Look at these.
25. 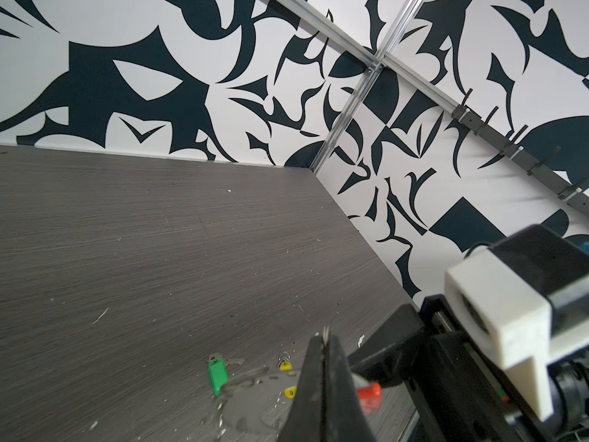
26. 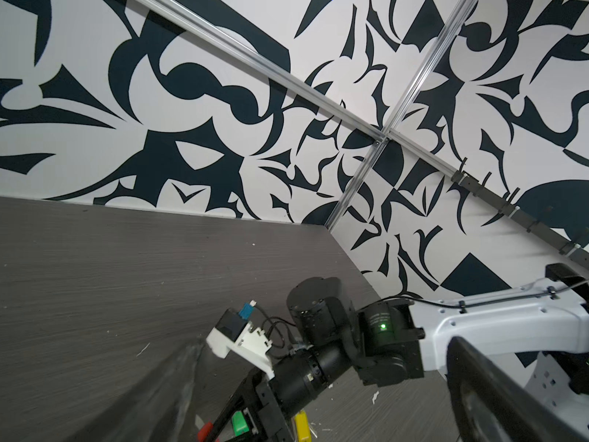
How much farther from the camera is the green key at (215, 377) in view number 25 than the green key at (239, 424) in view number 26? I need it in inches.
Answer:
3.0 inches
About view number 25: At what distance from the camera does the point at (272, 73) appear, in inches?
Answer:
25.6 inches
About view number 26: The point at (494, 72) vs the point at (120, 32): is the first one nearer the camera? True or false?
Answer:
false
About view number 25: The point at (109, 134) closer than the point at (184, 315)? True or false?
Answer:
false
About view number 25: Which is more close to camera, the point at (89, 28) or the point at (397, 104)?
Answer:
the point at (89, 28)
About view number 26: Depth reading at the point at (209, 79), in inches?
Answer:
22.3 inches
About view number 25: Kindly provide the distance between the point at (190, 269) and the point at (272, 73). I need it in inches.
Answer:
19.6 inches
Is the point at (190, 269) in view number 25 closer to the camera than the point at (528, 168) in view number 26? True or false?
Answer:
true
